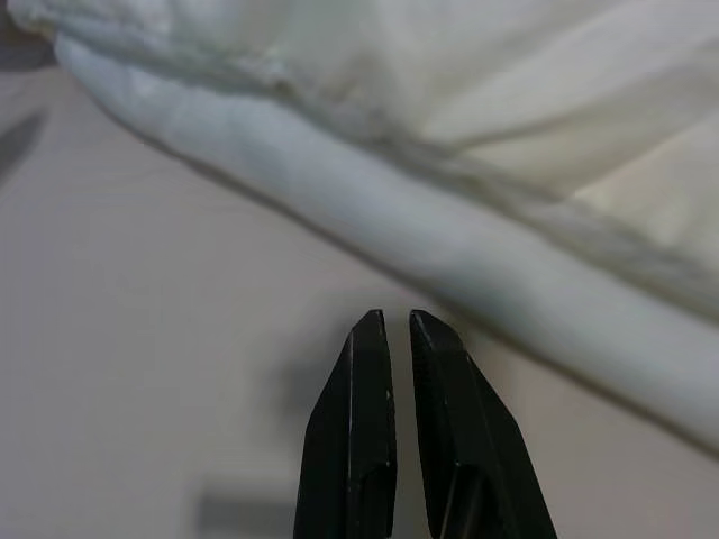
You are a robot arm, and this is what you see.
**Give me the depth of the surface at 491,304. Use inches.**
4.4 inches

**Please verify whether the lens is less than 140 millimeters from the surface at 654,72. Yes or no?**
yes

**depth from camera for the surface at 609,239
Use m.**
0.091 meters

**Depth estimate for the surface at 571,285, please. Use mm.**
98 millimeters

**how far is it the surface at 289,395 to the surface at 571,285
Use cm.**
8.2 centimeters

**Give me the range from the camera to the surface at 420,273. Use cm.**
12.0 centimeters

